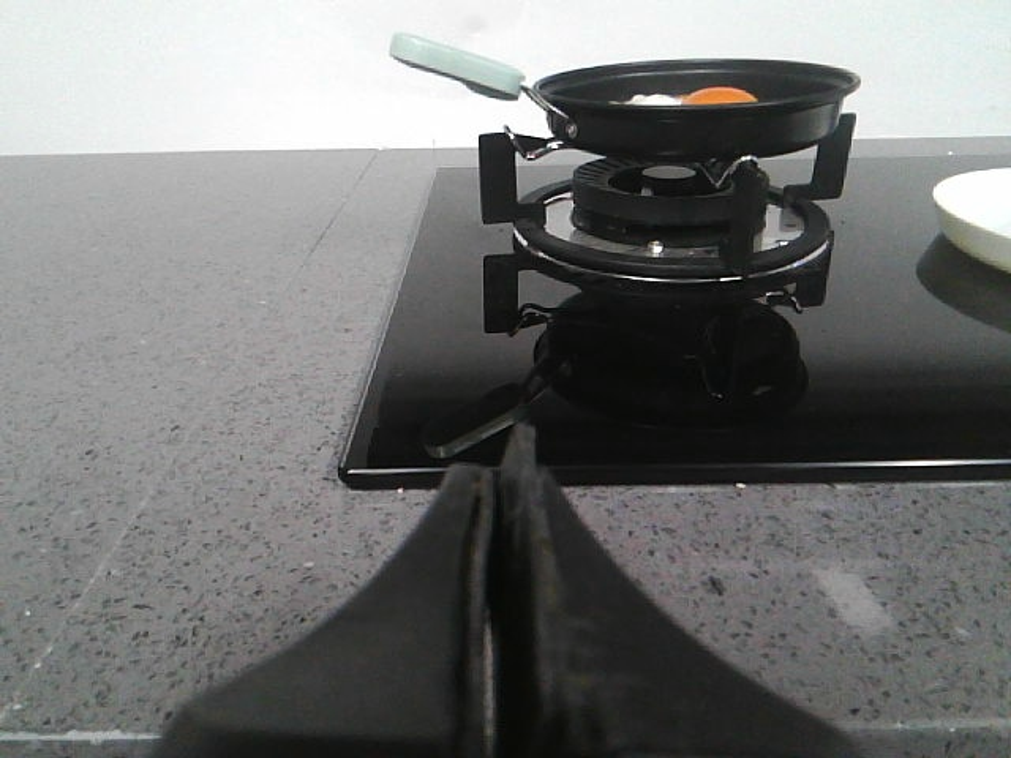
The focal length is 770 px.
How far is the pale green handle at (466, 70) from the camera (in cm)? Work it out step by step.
Actual size ~ 6.3 cm
Edge pixels: (391, 45), (523, 89)
Apparent size = sqrt((523 - 391)**2 + (89 - 45)**2) = 139 px
Depth = focal length * actual size / apparent size = 770 * 6.3 / 139 = 34.9 cm
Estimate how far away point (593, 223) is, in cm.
42.3
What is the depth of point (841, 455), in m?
0.251
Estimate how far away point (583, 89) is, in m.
0.464
